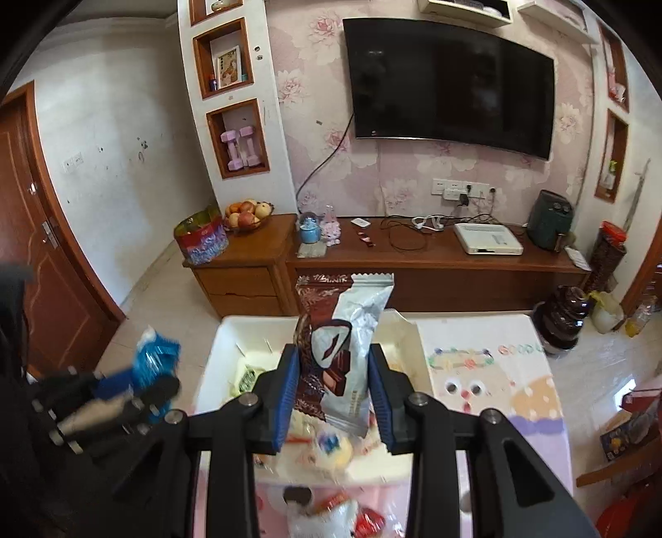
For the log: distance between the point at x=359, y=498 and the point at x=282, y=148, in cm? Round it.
125 cm
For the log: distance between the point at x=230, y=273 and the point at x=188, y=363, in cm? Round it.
60 cm
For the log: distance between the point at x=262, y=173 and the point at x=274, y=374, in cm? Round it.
124 cm
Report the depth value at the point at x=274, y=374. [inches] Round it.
4 in
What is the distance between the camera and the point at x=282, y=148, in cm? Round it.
105 cm
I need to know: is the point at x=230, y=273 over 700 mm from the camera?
yes
